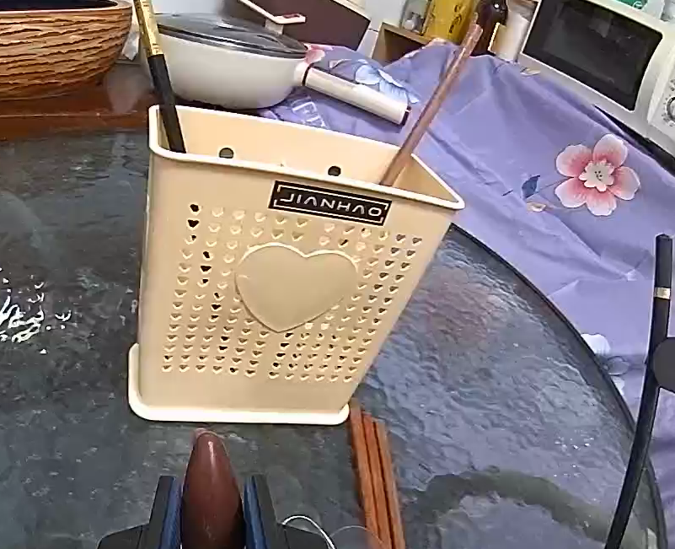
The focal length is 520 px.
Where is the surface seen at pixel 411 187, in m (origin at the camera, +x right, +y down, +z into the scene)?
(0.041, -0.047, 0.279)

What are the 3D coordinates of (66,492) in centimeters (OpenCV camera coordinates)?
(-12.8, 10.5, 20.9)

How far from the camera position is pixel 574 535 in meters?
0.305

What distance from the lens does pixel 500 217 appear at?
2.704ft

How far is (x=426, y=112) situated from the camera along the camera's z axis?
286 millimetres

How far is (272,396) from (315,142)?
0.465ft

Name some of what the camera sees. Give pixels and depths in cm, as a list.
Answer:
- loose spoon (353, 548): 23.9 cm
- white pan (234, 60): 72.6 cm
- microwave (611, 50): 88.8 cm
- purple flowered cloth (594, 194): 83.2 cm
- cream perforated utensil holder (285, 278): 23.4 cm
- woven basin (19, 43): 55.9 cm

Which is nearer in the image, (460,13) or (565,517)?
(565,517)

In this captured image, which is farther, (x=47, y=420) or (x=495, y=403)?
(x=495, y=403)

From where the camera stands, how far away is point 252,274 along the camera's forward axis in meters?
0.227

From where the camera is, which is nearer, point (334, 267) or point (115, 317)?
point (334, 267)

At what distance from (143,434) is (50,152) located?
1.337ft

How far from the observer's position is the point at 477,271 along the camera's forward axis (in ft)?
1.921

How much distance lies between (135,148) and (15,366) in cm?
38.6

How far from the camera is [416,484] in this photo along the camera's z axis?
296 mm

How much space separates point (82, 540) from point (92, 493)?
2.7 cm

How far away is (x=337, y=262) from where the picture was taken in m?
0.237

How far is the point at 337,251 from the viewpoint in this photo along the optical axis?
233 millimetres
